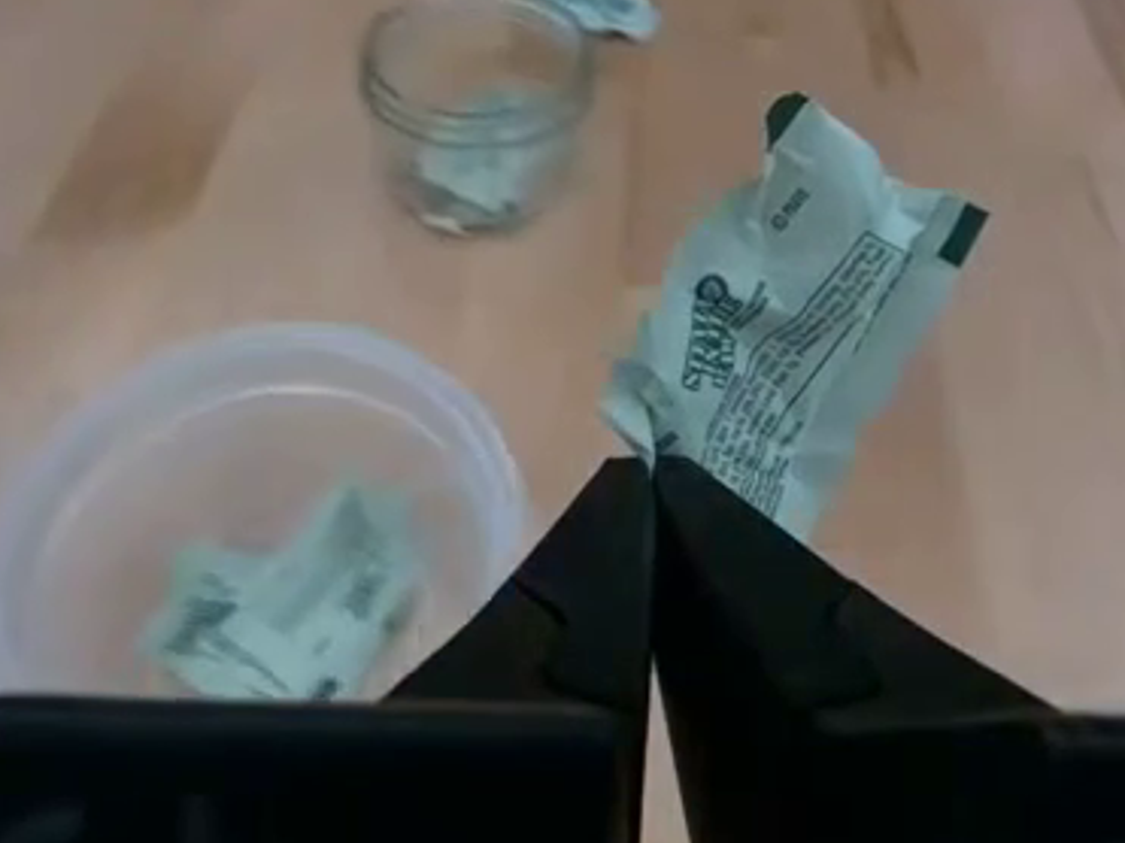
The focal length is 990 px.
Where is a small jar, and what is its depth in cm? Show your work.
Pixel: (477, 62)
Opposite edges: (371, 109), (586, 109)
Apparent size = 586 - 371 = 215 px
True size: about 6.4 cm
Distance = focal length * true size / apparent size = 990 * 6.4 / 215 = 29.5 cm
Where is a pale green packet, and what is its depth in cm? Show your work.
Pixel: (814, 265)
Opposite edges: (676, 251), (897, 378)
Apparent size = sqrt((897 - 676)^2 + (378 - 251)^2) = 255 px
True size: about 2.9 cm
Distance = focal length * true size / apparent size = 990 * 2.9 / 255 = 11.3 cm
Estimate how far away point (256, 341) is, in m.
0.222
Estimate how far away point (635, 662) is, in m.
0.064
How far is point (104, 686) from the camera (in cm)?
20.7
